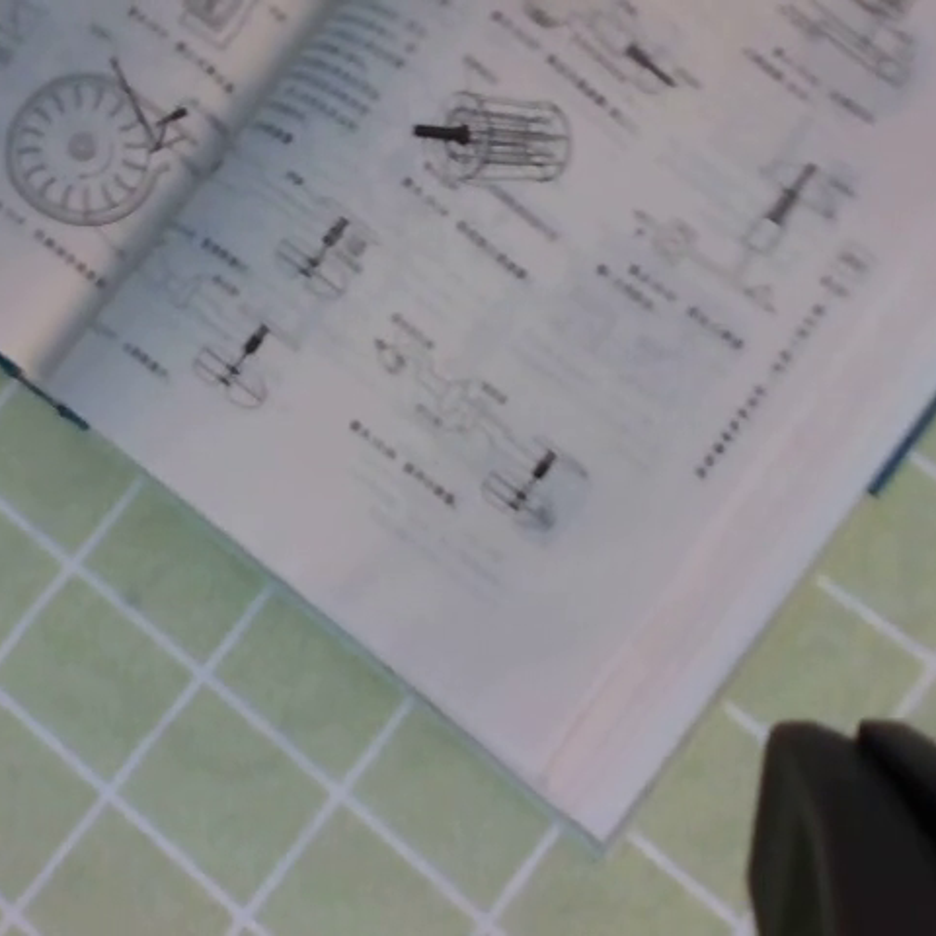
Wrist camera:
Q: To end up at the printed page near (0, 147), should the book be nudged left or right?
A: left
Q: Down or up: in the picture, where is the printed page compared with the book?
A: up
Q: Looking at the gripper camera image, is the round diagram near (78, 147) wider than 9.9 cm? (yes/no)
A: no
